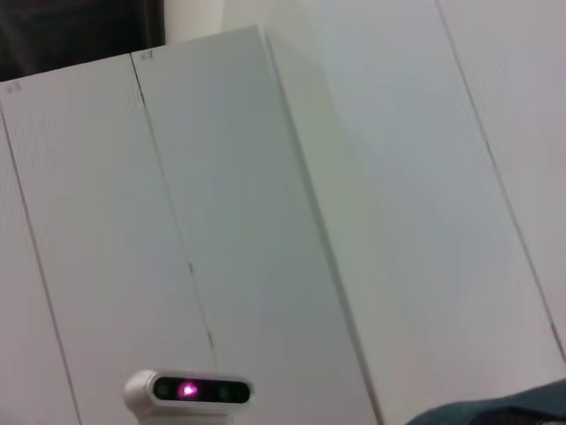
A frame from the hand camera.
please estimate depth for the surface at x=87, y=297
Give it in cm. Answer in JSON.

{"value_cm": 158.7}

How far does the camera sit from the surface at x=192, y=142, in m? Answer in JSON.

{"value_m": 1.716}

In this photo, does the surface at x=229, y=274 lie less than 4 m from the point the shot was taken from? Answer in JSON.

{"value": true}

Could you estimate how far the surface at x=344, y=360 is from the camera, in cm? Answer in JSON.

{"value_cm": 168.1}

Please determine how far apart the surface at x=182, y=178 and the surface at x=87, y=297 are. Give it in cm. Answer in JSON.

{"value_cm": 45.5}

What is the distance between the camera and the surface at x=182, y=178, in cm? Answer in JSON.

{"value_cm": 170.0}

